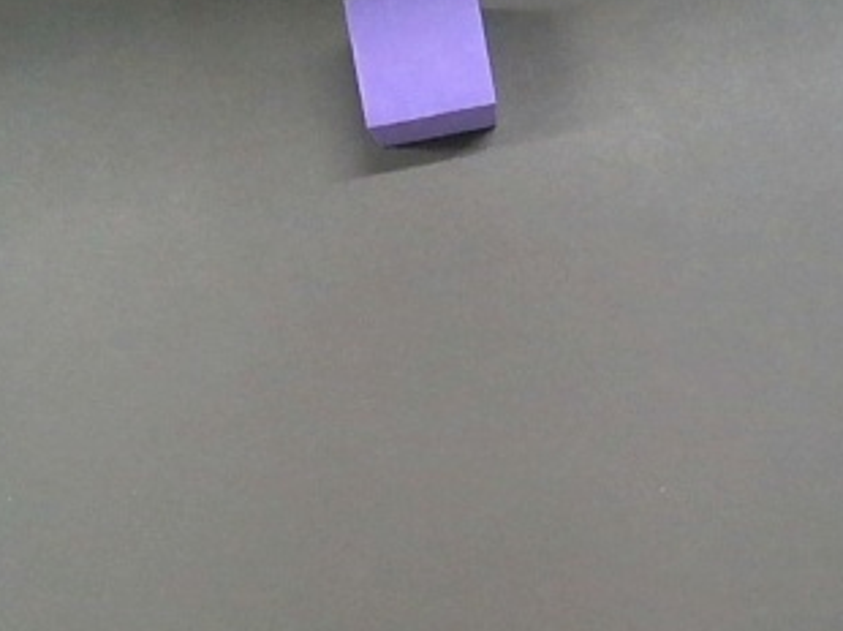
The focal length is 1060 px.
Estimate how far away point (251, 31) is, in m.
0.540
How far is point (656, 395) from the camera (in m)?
0.558
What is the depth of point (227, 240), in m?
0.554
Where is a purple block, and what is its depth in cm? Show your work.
Position in the image: (422, 66)
Edges: (358, 73), (484, 49)
Size in the image = sqrt((484 - 358)^2 + (73 - 49)^2) = 128 px
Actual size ≈ 6.0 cm
Depth = focal length * actual size / size in the image = 1060 * 6.0 / 128 = 49.7 cm
